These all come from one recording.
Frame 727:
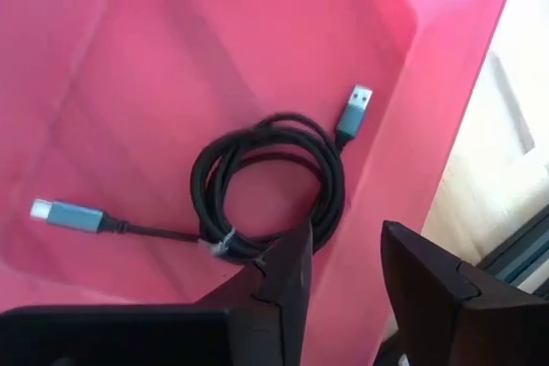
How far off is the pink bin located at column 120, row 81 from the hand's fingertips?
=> 6 in.
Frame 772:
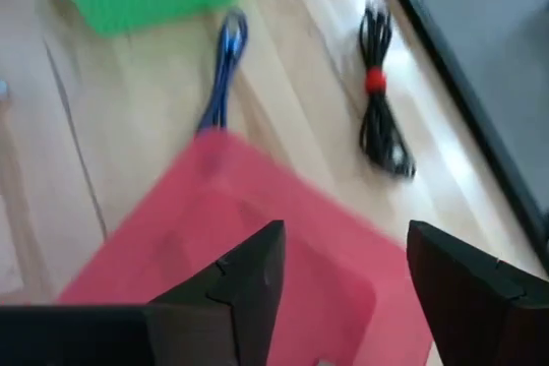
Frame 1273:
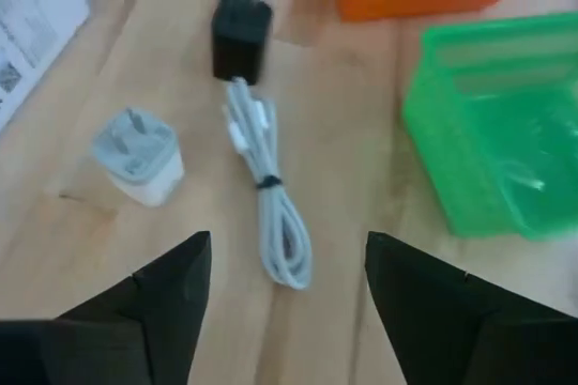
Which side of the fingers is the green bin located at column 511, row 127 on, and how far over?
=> 6 in right.
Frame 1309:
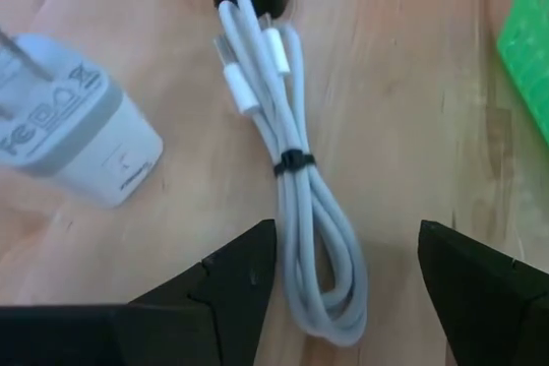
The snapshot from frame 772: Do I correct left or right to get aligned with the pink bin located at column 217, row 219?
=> Left.
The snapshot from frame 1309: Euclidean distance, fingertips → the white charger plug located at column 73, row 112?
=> 3 in.
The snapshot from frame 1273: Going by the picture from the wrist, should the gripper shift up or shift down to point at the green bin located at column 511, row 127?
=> Up.
